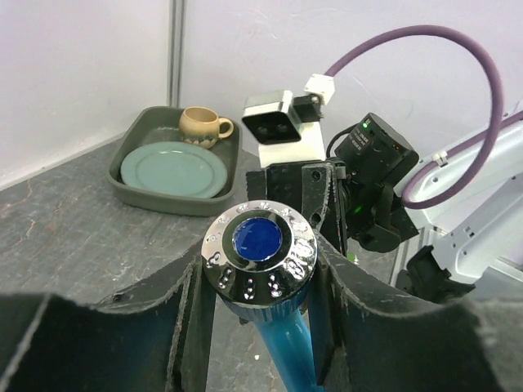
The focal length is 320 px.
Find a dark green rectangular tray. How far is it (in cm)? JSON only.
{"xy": [155, 126], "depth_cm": 82.7}
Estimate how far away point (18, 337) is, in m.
0.033
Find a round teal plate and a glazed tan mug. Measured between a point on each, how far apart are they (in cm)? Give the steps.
Round teal plate: pixel (181, 169), depth ~ 70.9 cm
Glazed tan mug: pixel (200, 122), depth ~ 74.7 cm
Offset in the image plane ~ 11.7 cm
Depth offset = 74.7 - 70.9 = 3.8 cm
Straight-line distance = sqrt(offset in the image plane**2 + depth offset**2) = sqrt(11.7**2 + 3.8**2) = 12.3 cm
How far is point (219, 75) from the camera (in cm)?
84.7
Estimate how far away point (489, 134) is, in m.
0.305
